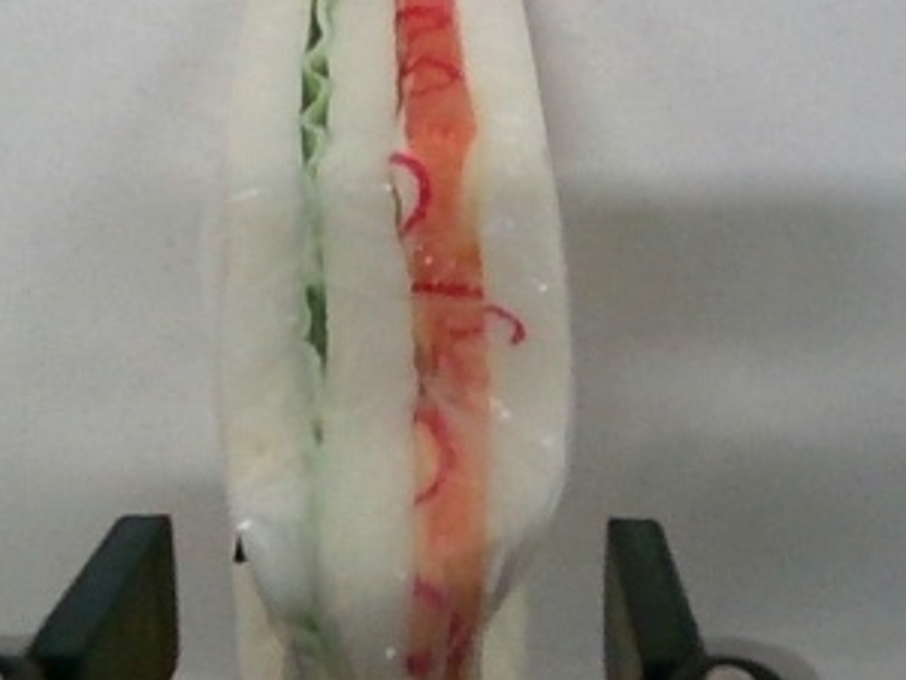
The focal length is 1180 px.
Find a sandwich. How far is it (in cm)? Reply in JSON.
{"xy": [391, 370], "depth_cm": 15.1}
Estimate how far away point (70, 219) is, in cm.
22.9
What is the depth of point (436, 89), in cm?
17.3
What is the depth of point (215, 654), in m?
0.243
